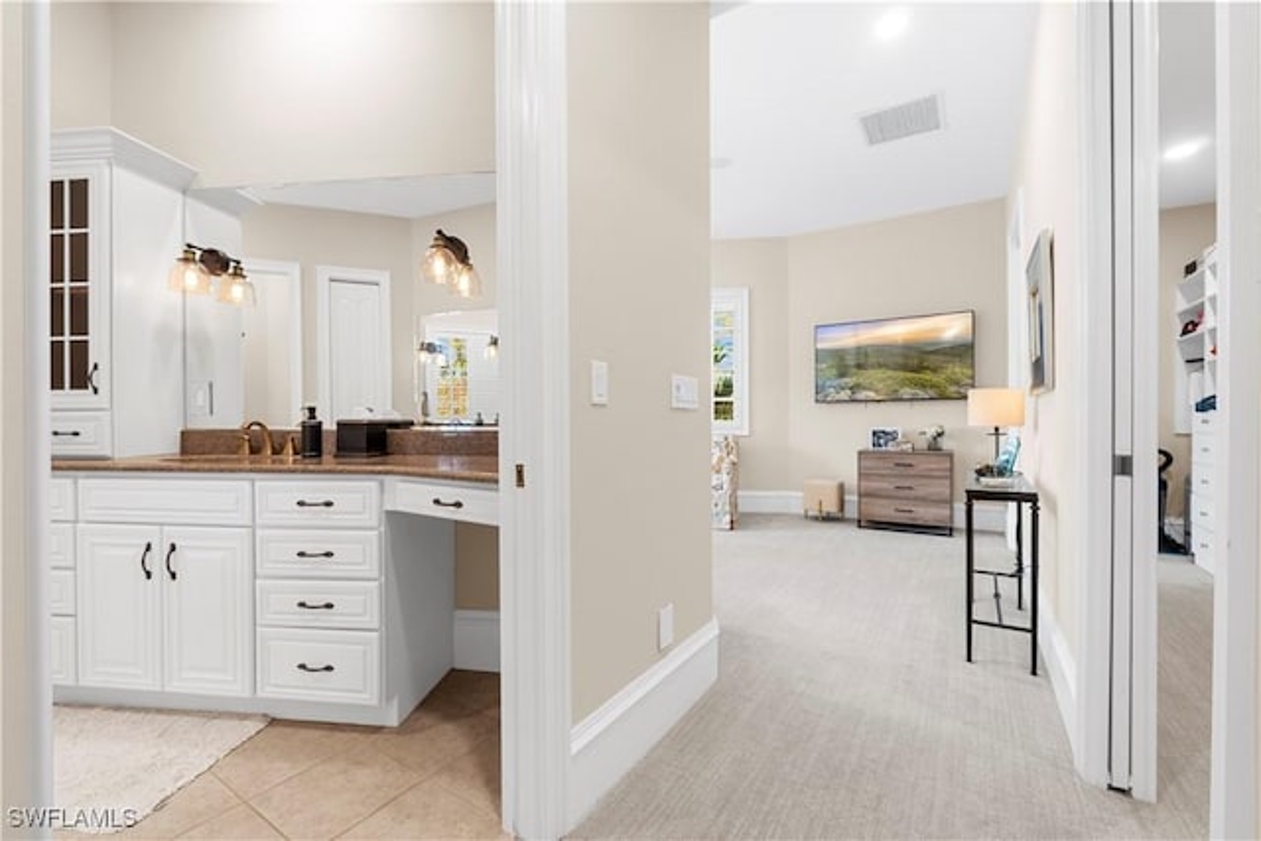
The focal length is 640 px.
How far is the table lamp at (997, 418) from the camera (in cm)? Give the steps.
Edge pixels: (996, 388), (996, 458)
True size ≈ 35.8 cm
Size in pixels = 458 - 388 = 70 px
Depth = focal length · true size / size in pixels = 640 · 35.8 / 70 = 327.3 cm
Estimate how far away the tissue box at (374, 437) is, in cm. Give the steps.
Edge pixels: (336, 425), (413, 425)
True size ≈ 31.4 cm
Size in pixels = 413 - 336 = 77 px
Depth = focal length · true size / size in pixels = 640 · 31.4 / 77 = 261.0 cm
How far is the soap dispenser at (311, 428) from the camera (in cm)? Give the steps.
Edge pixels: (311, 405), (311, 458)
True size ≈ 22.2 cm
Size in pixels = 458 - 405 = 53 px
Depth = focal length · true size / size in pixels = 640 · 22.2 / 53 = 268.1 cm
